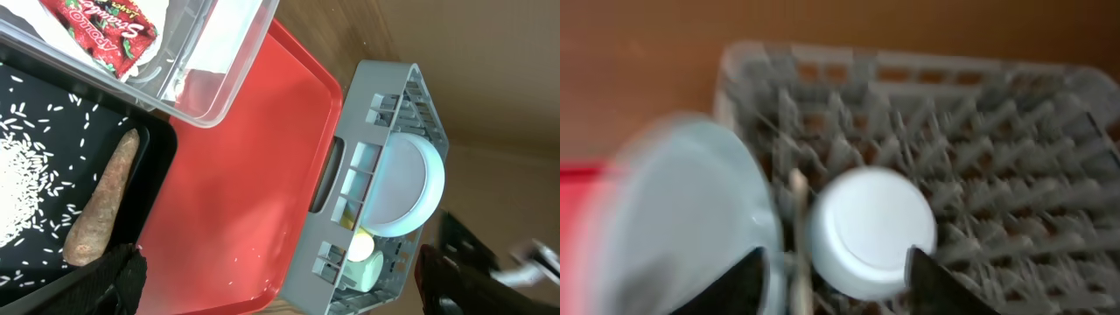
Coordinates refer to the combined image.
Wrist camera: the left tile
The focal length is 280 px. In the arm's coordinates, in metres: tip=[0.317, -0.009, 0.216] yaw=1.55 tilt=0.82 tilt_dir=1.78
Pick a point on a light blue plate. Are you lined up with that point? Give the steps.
Light blue plate: at (407, 183)
Going straight down, the gripper lands at: (90, 143)
Gap right in the picture ≈ 0.366 m
Gap up in the picture ≈ -0.095 m
Picture right, in the arm's axes = (cos(yaw), sin(yaw)) = (cos(1.55), sin(1.55)) = (0.021, 1.000)
Picture up, in the arm's axes = (-sin(yaw), cos(yaw)) = (-1.000, 0.021)
Move = gap right * picture right + gap up * picture up = 0.366 * (0.021, 1.000) + (-0.095) * (-1.000, 0.021) = (0.103, 0.364) m
Goal = tip + move = (0.317, -0.009) + (0.103, 0.364) = (0.420, 0.355) m
Distance to move = sqrt(0.103^2 + 0.364^2) = 0.378 m
Lined up (within 0.02 m)? 0.378 >= 0.02, so no
